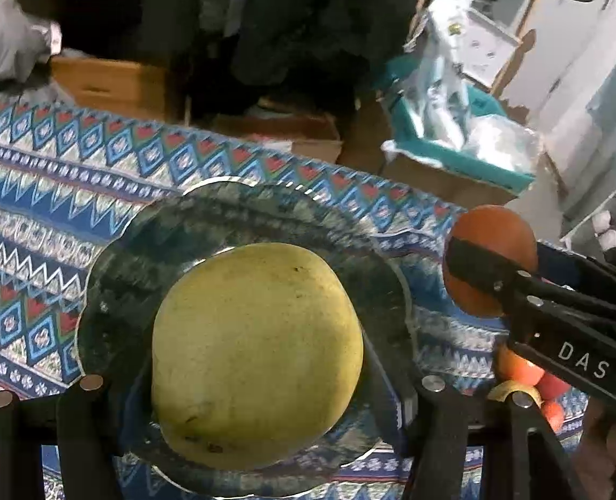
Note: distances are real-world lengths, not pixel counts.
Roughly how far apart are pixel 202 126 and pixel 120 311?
0.647m

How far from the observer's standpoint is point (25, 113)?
25.4 centimetres

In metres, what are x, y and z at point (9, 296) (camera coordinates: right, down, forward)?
(-0.254, 0.047, 0.195)

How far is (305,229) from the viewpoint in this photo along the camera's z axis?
295 mm

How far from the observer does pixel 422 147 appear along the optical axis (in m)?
0.497

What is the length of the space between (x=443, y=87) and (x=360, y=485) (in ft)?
1.966

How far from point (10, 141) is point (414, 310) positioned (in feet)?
1.511

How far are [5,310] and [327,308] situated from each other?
0.282 m

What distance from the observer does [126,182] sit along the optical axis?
278mm

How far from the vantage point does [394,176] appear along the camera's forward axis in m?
0.567

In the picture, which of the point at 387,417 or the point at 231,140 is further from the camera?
the point at 231,140

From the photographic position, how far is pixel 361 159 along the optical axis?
0.644 meters

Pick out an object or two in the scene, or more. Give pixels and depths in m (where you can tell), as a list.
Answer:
- patterned blue cloth (11, 245): 0.211 m
- dark green glass plate (166, 245)
- big yellow-green fruit (255, 355): 0.074 m

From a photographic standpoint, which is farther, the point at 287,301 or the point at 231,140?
the point at 231,140

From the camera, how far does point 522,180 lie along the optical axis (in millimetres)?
574

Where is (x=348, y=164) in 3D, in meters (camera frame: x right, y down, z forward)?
(0.092, -0.185, 0.698)

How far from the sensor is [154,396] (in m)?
0.073

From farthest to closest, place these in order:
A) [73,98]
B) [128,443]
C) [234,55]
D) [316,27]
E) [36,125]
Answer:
1. [73,98]
2. [316,27]
3. [234,55]
4. [36,125]
5. [128,443]
